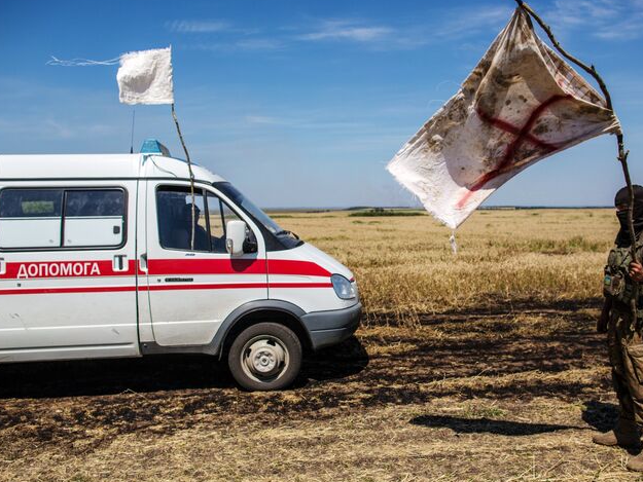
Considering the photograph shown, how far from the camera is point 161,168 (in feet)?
20.4

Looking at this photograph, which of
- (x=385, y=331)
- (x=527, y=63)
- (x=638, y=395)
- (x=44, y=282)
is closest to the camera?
(x=527, y=63)

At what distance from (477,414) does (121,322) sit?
3677 mm

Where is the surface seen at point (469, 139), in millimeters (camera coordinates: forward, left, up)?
(3580, -934, 642)

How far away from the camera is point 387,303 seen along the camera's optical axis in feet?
36.7

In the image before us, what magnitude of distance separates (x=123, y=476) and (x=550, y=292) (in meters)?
9.85

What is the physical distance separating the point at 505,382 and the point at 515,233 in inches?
1089

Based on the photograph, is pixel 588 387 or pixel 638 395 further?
pixel 588 387

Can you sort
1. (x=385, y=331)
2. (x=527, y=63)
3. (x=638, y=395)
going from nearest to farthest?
(x=527, y=63) → (x=638, y=395) → (x=385, y=331)

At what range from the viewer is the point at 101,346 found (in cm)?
604

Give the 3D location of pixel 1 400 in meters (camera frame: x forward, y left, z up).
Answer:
(6.37, 3.43, -1.71)

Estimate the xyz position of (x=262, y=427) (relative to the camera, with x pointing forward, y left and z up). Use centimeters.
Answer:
(533, 54, -171)

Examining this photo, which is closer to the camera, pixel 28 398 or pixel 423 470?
pixel 423 470

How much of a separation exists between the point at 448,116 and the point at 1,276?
4763 millimetres

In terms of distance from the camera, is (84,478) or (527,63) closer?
(527,63)

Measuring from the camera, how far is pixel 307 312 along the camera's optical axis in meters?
6.21

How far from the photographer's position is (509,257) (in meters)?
18.0

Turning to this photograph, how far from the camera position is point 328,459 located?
180 inches

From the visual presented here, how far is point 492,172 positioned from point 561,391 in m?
3.45

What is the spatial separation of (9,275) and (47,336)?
711 mm

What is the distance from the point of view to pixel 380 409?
5644 mm

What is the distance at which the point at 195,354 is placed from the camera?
625 centimetres

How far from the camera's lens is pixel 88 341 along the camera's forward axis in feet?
19.7
